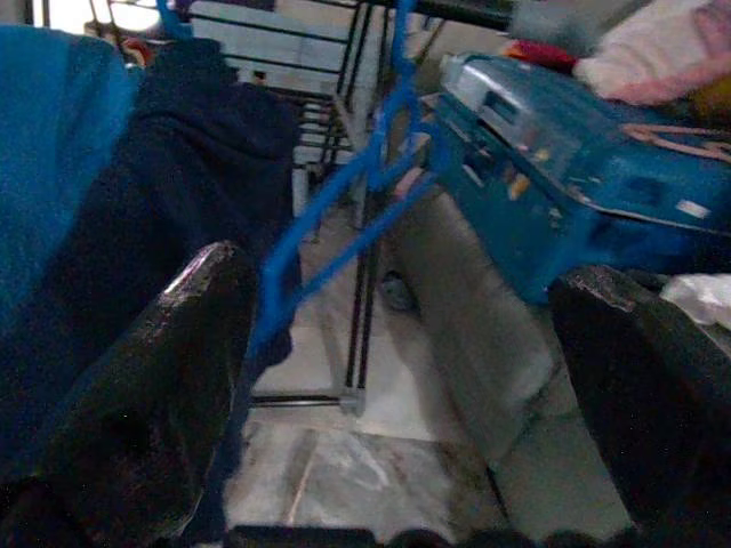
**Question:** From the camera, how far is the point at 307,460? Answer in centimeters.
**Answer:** ~89.2 centimeters

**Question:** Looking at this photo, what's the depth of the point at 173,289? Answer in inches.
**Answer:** ~2.9 inches

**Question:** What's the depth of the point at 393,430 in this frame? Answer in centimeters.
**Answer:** ~98.1 centimeters

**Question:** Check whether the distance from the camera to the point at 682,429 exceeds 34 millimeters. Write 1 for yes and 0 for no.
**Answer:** 1

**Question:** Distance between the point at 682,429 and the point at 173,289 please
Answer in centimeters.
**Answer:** ~7.8 centimeters

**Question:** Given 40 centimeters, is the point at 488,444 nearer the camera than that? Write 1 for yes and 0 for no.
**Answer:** 0

